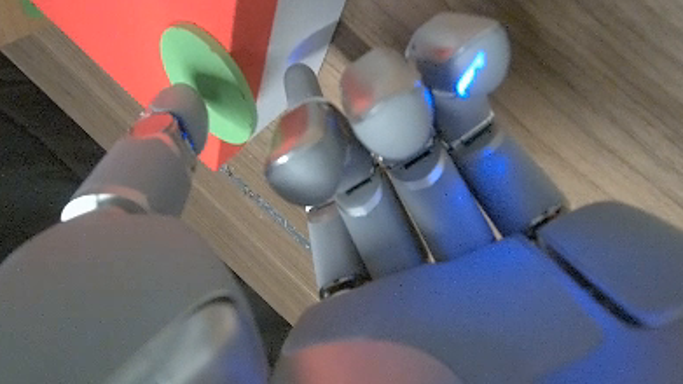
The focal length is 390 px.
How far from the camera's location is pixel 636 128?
140 mm

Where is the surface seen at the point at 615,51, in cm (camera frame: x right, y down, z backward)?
(9.5, -4.5, -12.9)

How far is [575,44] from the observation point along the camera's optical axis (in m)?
0.135

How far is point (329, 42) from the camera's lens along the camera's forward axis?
198mm

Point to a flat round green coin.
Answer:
[205, 84]

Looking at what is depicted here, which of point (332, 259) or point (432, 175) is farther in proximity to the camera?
point (332, 259)

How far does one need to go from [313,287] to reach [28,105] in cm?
53.7

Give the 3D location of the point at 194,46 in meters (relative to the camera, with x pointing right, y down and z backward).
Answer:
(-0.049, -0.046, -0.131)

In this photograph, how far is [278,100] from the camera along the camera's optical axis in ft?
0.628

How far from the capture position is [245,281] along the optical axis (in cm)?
63.2

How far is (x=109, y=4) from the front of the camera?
16.2cm

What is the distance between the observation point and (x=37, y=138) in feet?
2.013

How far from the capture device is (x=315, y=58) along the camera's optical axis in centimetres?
19.9

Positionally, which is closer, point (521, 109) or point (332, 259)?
point (332, 259)

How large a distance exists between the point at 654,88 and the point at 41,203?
714 mm

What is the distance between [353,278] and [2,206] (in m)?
0.666

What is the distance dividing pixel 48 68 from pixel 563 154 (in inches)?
25.10
